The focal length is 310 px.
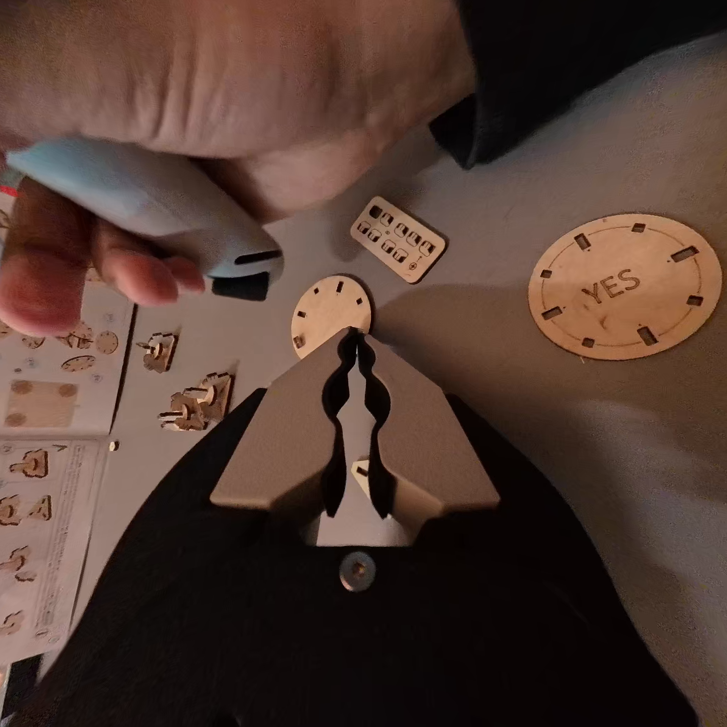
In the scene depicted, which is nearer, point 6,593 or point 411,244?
point 411,244

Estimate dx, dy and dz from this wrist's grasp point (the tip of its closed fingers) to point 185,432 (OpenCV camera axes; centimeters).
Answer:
(-13.0, 6.5, 6.9)

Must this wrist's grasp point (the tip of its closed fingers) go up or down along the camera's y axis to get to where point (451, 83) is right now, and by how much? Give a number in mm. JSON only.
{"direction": "up", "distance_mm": 67}

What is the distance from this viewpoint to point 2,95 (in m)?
0.056

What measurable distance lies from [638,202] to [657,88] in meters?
0.043

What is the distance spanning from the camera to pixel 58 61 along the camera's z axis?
5.7 cm

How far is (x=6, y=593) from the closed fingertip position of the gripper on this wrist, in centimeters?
34.8

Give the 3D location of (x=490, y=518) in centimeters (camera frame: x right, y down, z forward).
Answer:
(2.6, 3.2, 6.2)

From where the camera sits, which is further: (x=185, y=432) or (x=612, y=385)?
(x=185, y=432)

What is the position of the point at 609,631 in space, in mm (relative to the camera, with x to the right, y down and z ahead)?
(38, 41, 47)

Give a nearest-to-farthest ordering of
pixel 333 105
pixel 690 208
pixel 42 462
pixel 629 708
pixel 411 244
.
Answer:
pixel 629 708 → pixel 333 105 → pixel 690 208 → pixel 411 244 → pixel 42 462

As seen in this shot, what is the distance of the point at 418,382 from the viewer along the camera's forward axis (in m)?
0.100

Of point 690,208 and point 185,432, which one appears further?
point 185,432

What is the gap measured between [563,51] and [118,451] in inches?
14.07

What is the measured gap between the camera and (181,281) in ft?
0.358

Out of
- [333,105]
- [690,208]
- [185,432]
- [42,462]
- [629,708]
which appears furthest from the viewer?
[42,462]

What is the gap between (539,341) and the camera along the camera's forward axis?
120mm

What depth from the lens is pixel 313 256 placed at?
184 millimetres

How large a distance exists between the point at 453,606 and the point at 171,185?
12.2cm

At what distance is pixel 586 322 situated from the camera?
11.2 centimetres

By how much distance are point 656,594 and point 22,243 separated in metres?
0.215

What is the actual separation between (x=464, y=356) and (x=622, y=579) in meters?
0.090

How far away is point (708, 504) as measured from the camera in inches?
3.63

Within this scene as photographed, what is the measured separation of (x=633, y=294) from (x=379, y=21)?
0.111 m

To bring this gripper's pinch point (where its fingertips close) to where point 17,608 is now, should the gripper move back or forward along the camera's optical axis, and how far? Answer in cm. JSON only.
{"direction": "forward", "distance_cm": 8.9}

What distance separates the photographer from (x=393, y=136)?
0.315 ft

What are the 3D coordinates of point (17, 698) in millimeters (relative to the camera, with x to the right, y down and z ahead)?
(-304, 294, 268)
